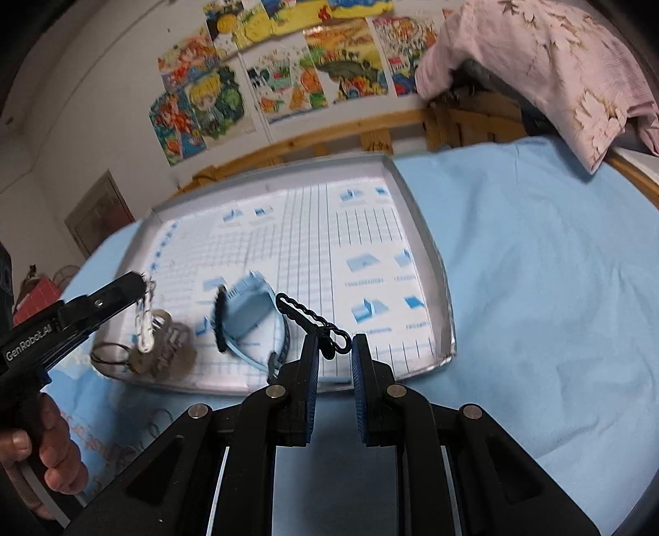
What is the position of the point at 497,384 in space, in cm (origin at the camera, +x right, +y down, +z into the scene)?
(9.8, 6.3, 11.7)

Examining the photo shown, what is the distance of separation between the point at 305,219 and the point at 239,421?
0.752 feet

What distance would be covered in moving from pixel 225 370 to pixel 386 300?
0.467 feet

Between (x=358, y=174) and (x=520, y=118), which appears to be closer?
(x=358, y=174)

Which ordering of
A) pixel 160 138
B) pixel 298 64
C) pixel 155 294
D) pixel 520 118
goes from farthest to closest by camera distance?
1. pixel 160 138
2. pixel 298 64
3. pixel 520 118
4. pixel 155 294

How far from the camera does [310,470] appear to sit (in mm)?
119

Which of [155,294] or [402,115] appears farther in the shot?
[402,115]

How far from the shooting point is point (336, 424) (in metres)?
0.14

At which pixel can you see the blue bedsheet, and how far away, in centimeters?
(536, 268), 15.1 centimeters

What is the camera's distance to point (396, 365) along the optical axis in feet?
0.54

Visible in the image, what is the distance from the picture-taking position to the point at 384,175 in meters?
0.28

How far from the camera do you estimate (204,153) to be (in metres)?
0.98

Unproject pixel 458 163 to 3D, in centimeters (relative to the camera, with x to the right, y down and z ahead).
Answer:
(17.1, -15.5, 28.7)

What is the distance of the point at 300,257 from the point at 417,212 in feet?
0.38

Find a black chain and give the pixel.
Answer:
[307, 316]

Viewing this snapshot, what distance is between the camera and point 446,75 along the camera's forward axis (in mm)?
500

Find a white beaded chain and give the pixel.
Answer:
(145,326)

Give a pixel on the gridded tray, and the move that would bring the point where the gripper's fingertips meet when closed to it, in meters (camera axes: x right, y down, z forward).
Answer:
(416, 231), offset (0.073, -0.078, 0.081)

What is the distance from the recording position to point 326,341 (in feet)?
0.41

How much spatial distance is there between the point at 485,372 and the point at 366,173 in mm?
253

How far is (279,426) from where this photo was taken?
0.07m
